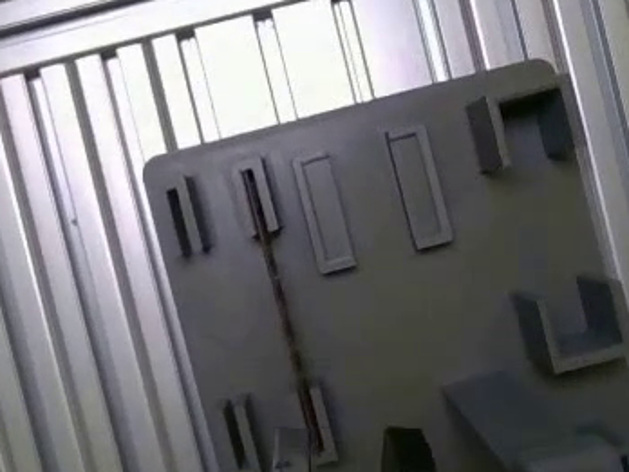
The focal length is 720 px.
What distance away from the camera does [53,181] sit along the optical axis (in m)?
0.353

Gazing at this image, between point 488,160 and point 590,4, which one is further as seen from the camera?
point 590,4

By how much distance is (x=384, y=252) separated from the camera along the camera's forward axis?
1.139ft

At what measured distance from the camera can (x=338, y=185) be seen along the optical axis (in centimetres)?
34.5

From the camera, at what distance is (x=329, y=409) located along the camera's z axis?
0.351 meters

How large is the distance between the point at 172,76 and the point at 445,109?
0.441 ft

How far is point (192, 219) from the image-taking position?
1.065 feet

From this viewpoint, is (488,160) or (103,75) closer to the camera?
(488,160)

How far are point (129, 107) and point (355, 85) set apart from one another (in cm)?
11.3

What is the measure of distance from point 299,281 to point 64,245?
0.119m

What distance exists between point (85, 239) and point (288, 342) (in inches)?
4.44

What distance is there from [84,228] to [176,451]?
4.73 inches

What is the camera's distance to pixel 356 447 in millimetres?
352

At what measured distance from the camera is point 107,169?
35.3 cm

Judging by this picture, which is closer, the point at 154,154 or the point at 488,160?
the point at 488,160

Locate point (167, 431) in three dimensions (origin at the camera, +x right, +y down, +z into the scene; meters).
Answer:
(-0.074, 0.098, 0.356)

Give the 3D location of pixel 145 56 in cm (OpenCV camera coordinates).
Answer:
(-8.4, -8.9, 35.1)

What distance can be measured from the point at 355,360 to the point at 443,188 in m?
0.094

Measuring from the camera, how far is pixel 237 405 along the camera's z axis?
1.087ft

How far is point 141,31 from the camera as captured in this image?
349mm

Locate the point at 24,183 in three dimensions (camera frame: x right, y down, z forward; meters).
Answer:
(-0.145, -0.026, 0.352)
